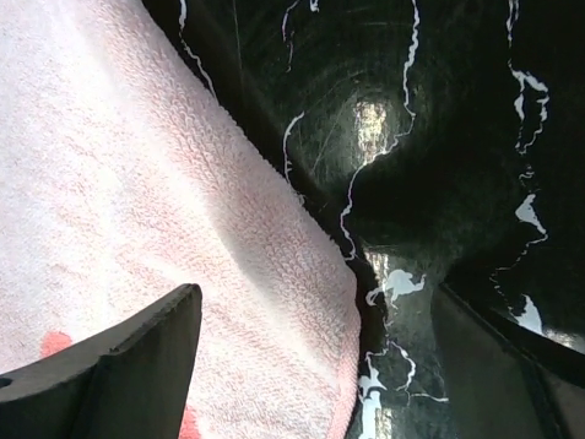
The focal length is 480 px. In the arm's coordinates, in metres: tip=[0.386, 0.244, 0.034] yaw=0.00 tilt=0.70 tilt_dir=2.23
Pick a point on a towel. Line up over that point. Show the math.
Towel: pixel (108, 187)
Spot straight below the gripper: (335, 279)
Gap right in the image ≈ -0.104 m
Gap up in the image ≈ 0.021 m
Image right, in the arm's axes = (cos(yaw), sin(yaw)) = (cos(0.00), sin(0.00)) = (1.000, 0.000)
Image up, in the arm's axes = (-sin(yaw), cos(yaw)) = (0.000, 1.000)
Move = gap right × image right + gap up × image up = -0.104 × (1.000, 0.000) + 0.021 × (0.000, 1.000) = (-0.104, 0.021) m
Goal = tip + move = (0.386, 0.244) + (-0.104, 0.021) = (0.282, 0.265) m
Length of the move = √((-0.104)² + 0.021²) = 0.106 m
Lined up to begin with (within 0.02 m)? 0.106 ≥ 0.02, so no
